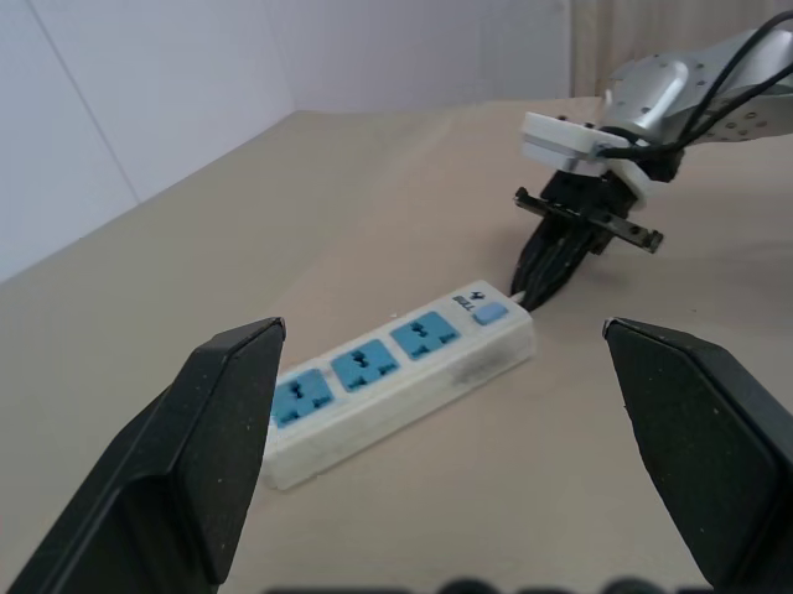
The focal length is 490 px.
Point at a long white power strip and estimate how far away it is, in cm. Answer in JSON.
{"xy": [384, 380], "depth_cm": 26.9}
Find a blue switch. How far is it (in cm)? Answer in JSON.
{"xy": [491, 312], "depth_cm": 30.0}
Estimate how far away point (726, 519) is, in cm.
6.7
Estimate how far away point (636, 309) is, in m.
0.322
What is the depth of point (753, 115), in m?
0.296
